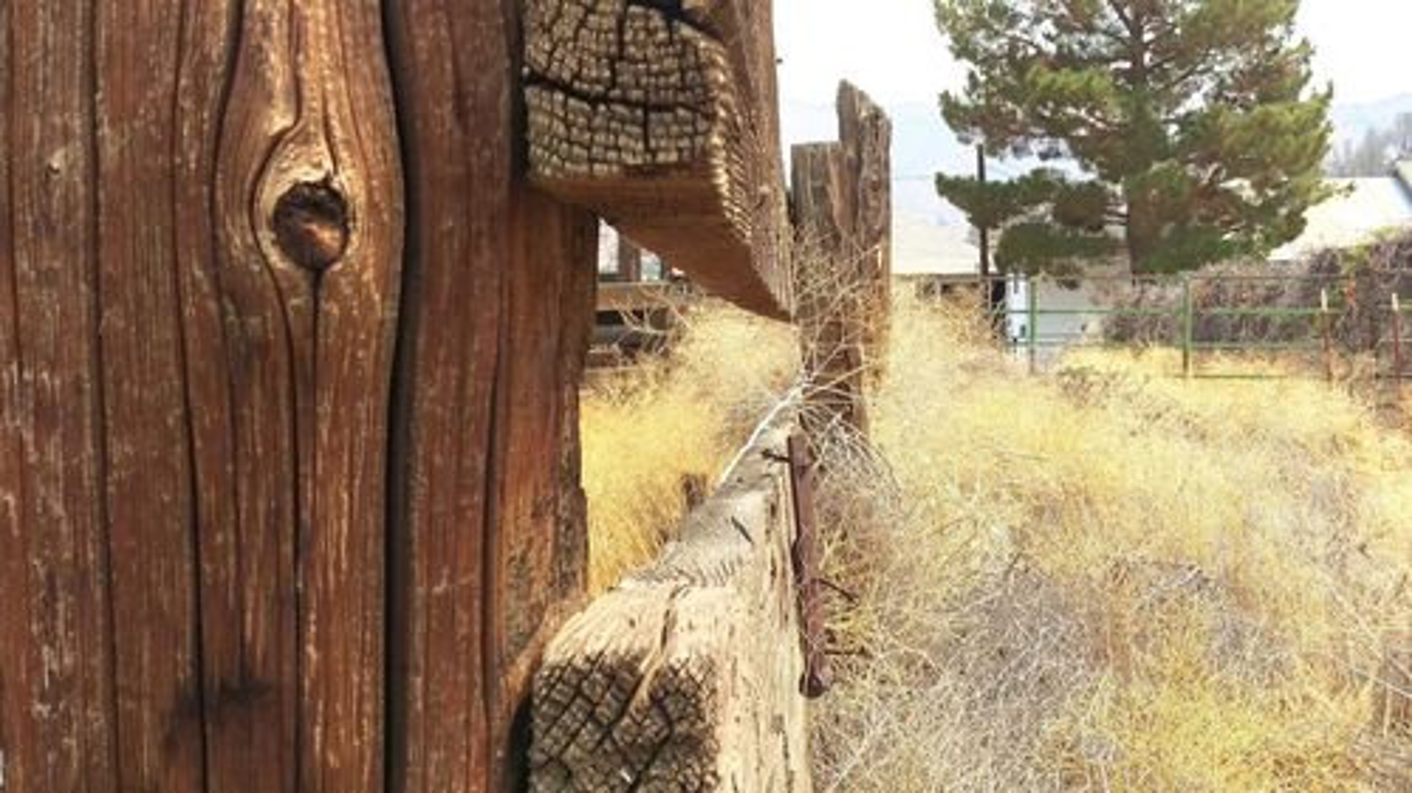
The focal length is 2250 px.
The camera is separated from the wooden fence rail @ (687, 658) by 2.53 meters.
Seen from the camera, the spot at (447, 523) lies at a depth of 2.49 meters.
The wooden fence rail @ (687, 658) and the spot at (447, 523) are 0.31 meters apart.
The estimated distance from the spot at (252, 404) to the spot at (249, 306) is 0.11 meters.
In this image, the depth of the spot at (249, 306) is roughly 2.45 meters.
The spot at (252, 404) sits 2.46 meters from the camera.
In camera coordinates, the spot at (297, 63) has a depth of 2.45 meters.
